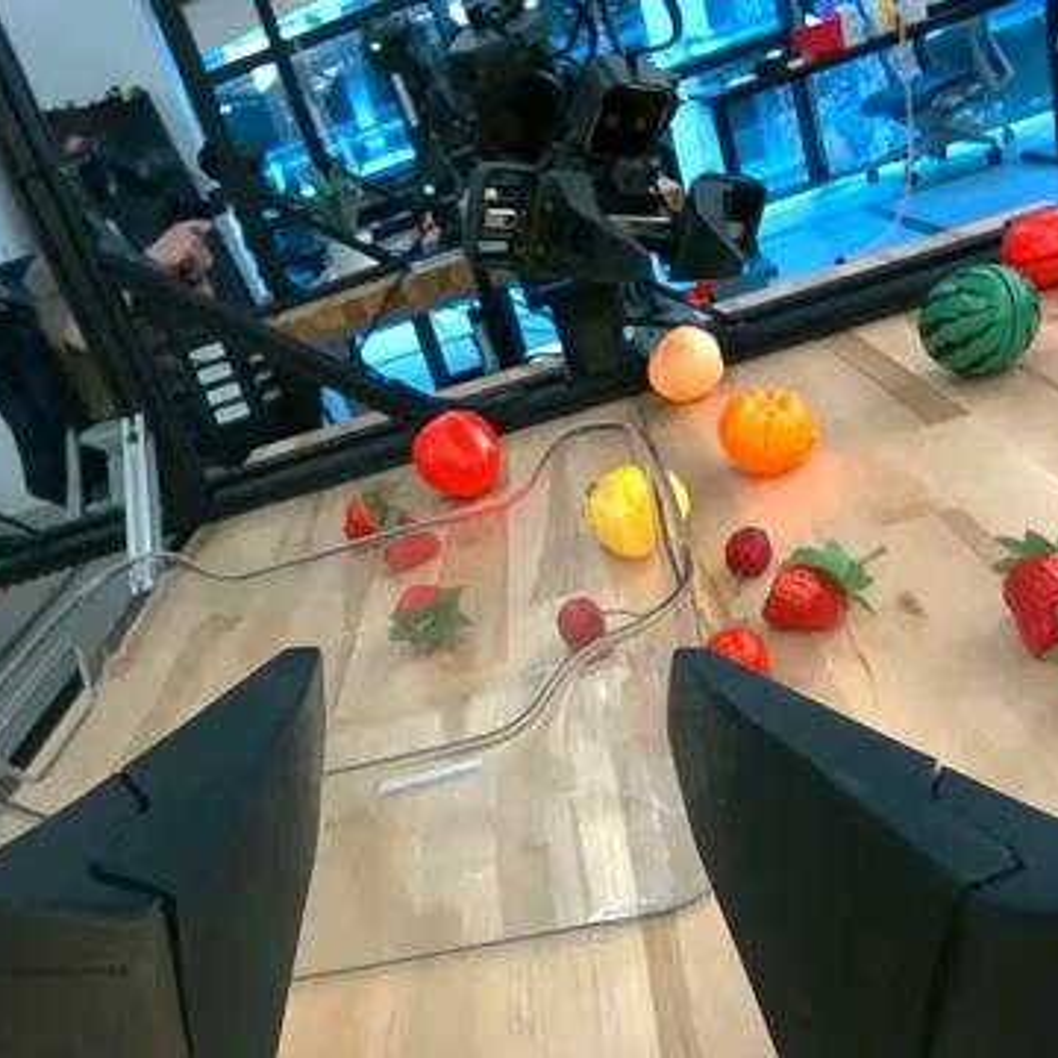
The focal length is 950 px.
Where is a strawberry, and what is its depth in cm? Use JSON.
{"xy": [824, 583], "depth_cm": 38.7}
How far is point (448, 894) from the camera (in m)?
0.33
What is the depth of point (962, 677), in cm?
33.8
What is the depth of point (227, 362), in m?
0.87
